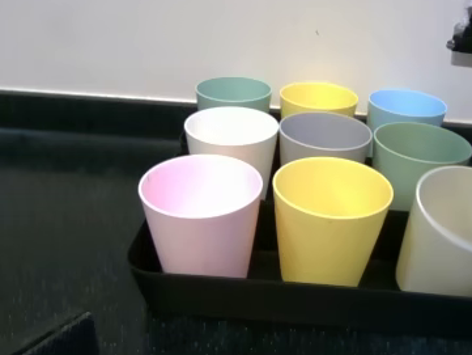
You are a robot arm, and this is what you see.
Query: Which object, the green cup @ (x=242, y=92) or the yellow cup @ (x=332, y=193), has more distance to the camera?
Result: green cup
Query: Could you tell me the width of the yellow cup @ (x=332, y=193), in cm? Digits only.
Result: 6.6
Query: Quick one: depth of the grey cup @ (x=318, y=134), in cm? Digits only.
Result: 37.0
